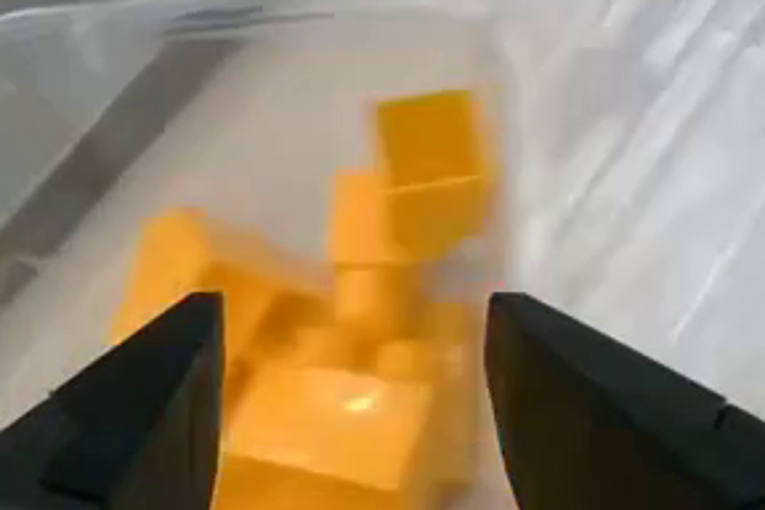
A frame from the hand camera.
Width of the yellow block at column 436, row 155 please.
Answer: 2.9 centimeters
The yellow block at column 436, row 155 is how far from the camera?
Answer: 24.1 centimeters
